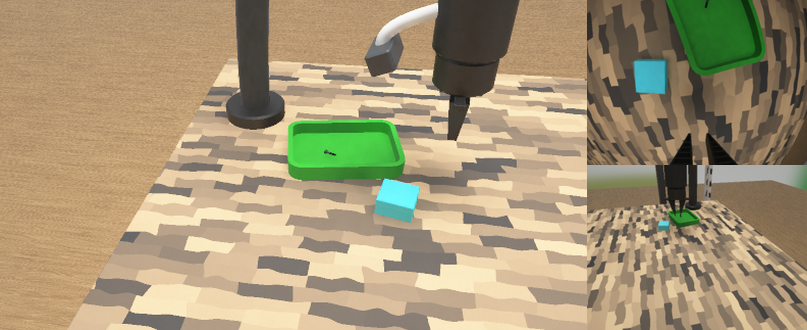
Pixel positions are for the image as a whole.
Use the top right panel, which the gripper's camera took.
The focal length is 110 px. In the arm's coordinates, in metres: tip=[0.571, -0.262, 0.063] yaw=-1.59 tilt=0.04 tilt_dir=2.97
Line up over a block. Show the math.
Block: pixel (651, 75)
Where the gripper would land: (694, 103)
Error right in the image ~ -0.056 m
Error up in the image ~ 0.050 m
Image right, in the arm's axes = (cos(yaw), sin(yaw)) = (cos(-1.59), sin(-1.59)) = (-0.019, -1.000)
Image up, in the arm's axes = (-sin(yaw), cos(yaw)) = (1.000, -0.019)
Move = error right * image right + error up * image up = -0.056 * (-0.019, -1.000) + 0.050 * (1.000, -0.019) = (0.051, 0.055) m
Goal = tip + move = (0.571, -0.262) + (0.051, 0.055) = (0.622, -0.207) m
Length of the move = sqrt(0.051**2 + 0.055**2) = 0.075 m
Lined up before the move (within 0.02 m)? 0.075 >= 0.02, so no
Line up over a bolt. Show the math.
Bolt: pixel (706, 2)
Where the gripper would land: (694, 103)
Error right in the image ~ 0.013 m
Error up in the image ~ 0.147 m
Image right, in the arm's axes = (cos(yaw), sin(yaw)) = (cos(-1.59), sin(-1.59)) = (-0.019, -1.000)
Image up, in the arm's axes = (-sin(yaw), cos(yaw)) = (1.000, -0.019)
Move = error right * image right + error up * image up = 0.013 * (-0.019, -1.000) + 0.147 * (1.000, -0.019) = (0.147, -0.016) m
Goal = tip + move = (0.571, -0.262) + (0.147, -0.016) = (0.718, -0.278) m
Length of the move = sqrt(0.147**2 + (-0.016)**2) = 0.148 m
Lined up before the move (within 0.02 m)? 0.148 >= 0.02, so no
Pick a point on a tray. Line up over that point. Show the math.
Tray: pixel (715, 23)
Where the gripper would land: (694, 103)
Error right in the image ~ 0.025 m
Error up in the image ~ 0.118 m
Image right, in the arm's axes = (cos(yaw), sin(yaw)) = (cos(-1.59), sin(-1.59)) = (-0.019, -1.000)
Image up, in the arm's axes = (-sin(yaw), cos(yaw)) = (1.000, -0.019)
Move = error right * image right + error up * image up = 0.025 * (-0.019, -1.000) + 0.118 * (1.000, -0.019) = (0.118, -0.027) m
Goal = tip + move = (0.571, -0.262) + (0.118, -0.027) = (0.689, -0.289) m
Length of the move = sqrt(0.118**2 + (-0.027)**2) = 0.121 m
Lined up before the move (within 0.02 m)? 0.121 >= 0.02, so no
